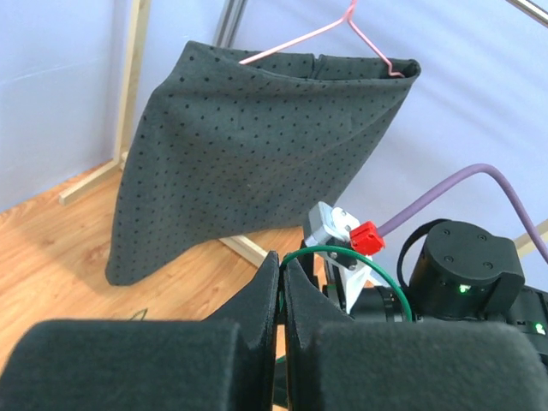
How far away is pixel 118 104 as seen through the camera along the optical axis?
656 millimetres

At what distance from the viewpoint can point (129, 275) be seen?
0.541m

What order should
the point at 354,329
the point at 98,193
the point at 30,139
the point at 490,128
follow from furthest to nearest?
the point at 98,193 → the point at 490,128 → the point at 30,139 → the point at 354,329

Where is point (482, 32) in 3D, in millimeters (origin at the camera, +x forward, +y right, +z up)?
(531, 305, 254)

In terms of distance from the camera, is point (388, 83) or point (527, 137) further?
point (527, 137)

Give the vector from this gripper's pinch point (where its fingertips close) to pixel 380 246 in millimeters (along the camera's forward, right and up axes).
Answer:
(105, 71, -8)

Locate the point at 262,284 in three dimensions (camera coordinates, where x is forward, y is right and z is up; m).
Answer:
(0.104, -0.003, -0.022)

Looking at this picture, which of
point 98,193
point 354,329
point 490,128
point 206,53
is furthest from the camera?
point 98,193

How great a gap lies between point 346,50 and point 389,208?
1.052 ft

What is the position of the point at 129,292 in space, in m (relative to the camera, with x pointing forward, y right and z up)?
(0.596, -0.232, -0.140)

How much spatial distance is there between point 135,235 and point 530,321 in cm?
43.8

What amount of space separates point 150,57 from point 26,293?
0.419 metres

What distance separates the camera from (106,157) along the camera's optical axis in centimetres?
72.5

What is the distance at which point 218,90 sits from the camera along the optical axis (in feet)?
1.229

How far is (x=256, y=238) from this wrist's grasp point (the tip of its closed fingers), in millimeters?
612

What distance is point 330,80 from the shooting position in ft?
1.557

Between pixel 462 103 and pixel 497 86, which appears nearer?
pixel 497 86

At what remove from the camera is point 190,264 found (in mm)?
667

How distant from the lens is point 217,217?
1.950 ft

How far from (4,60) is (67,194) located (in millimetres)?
249

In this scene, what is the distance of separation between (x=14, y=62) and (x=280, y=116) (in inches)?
12.93

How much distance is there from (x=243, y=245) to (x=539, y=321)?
0.487 m

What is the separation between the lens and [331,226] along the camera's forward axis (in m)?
0.272

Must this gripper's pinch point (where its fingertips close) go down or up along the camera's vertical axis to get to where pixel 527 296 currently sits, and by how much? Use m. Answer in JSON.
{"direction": "down", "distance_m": 0.057}

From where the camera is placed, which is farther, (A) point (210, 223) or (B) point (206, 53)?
(A) point (210, 223)

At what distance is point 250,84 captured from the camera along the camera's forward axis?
380 millimetres

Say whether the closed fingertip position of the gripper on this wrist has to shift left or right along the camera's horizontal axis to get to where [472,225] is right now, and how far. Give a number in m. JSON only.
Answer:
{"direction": "right", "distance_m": 0.150}
